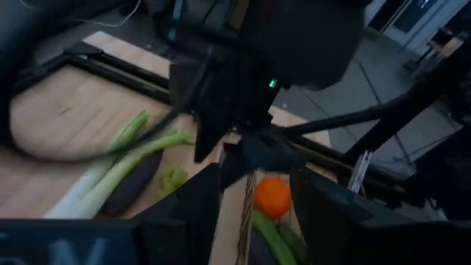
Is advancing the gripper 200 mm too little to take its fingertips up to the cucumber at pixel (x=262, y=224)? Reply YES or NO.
YES
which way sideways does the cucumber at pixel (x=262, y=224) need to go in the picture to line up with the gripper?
left
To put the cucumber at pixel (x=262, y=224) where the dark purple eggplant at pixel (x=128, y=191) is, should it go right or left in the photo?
left
